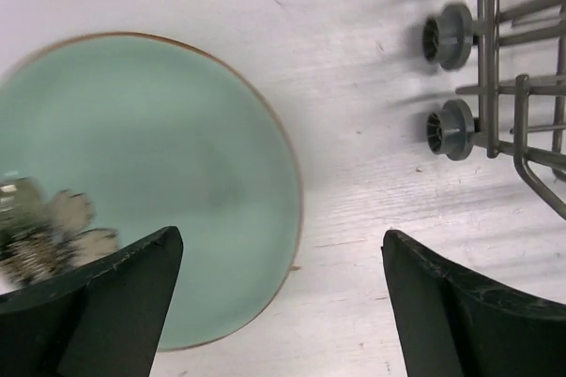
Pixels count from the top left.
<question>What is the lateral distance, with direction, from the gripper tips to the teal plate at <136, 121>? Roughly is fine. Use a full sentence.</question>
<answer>The off-center distance of the teal plate from the gripper centerline is 94 millimeters to the left.</answer>
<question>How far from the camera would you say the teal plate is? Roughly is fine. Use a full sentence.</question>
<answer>From the lens, the teal plate is about 230 millimeters away.</answer>
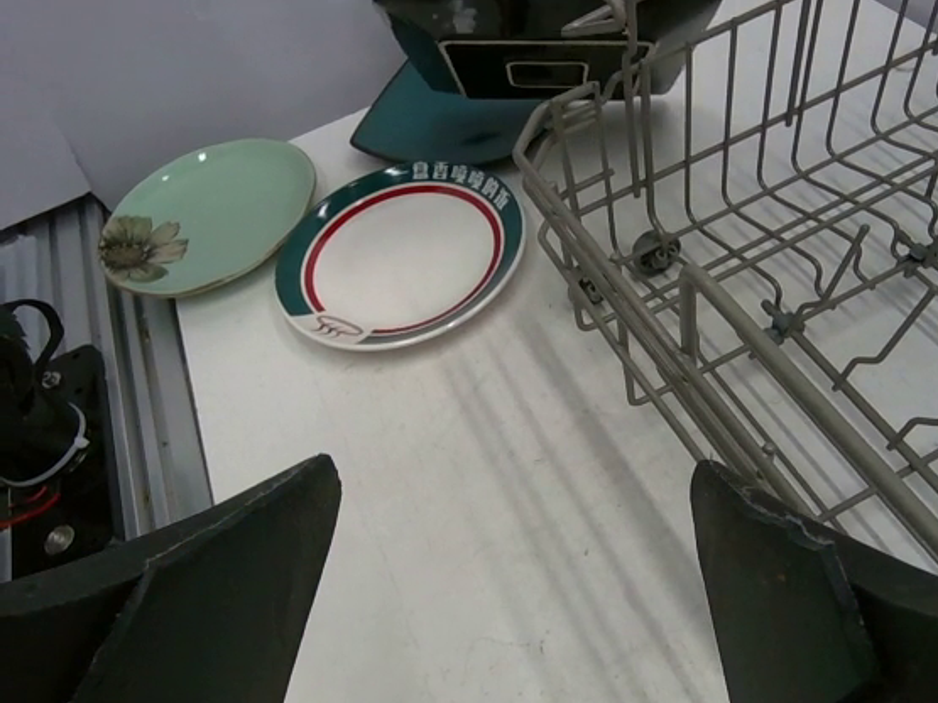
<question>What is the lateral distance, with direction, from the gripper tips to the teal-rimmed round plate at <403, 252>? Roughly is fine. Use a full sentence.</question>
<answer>The off-center distance of the teal-rimmed round plate at <403, 252> from the gripper centerline is 107 millimeters to the left.</answer>
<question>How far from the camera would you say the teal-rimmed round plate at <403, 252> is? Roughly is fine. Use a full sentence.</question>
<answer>From the lens, the teal-rimmed round plate at <403, 252> is about 530 millimeters away.</answer>
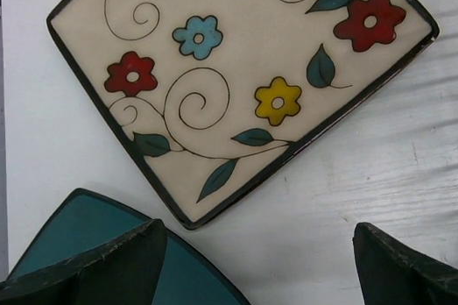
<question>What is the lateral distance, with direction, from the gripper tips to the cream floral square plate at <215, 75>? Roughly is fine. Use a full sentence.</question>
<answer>The off-center distance of the cream floral square plate from the gripper centerline is 35 millimeters to the left.</answer>
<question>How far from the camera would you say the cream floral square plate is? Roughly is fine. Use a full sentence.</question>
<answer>From the lens, the cream floral square plate is about 248 millimeters away.</answer>
